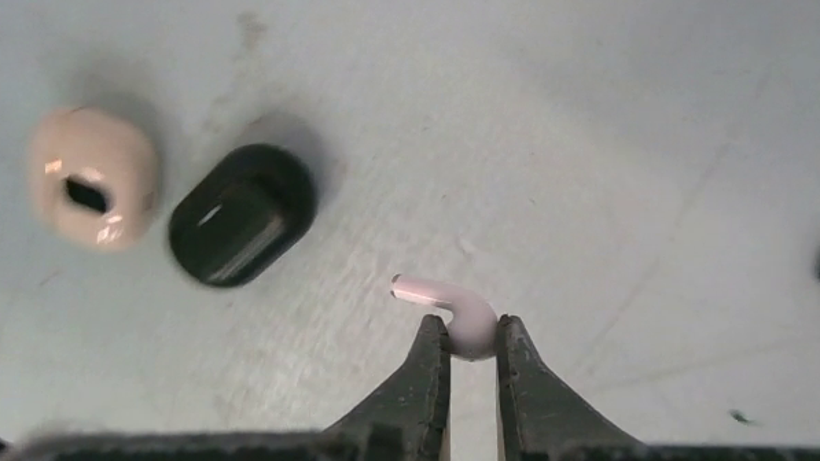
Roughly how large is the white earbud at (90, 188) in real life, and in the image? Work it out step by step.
True span ≈ 5.2 cm
Edge pixels: (83, 244), (101, 111)
Apparent span = √((101 - 83)² + (244 - 111)²) = 134 px
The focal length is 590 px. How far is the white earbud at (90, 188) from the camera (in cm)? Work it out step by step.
Distance = focal length × true span / apparent span = 590 × 5.2 / 134 = 22.9 cm
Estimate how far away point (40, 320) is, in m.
0.275
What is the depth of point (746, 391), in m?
0.234
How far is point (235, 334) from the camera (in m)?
0.261
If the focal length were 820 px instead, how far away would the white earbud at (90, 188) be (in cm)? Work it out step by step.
Distance = focal length × true span / apparent span = 820 × 5.2 / 134 = 31.8 cm
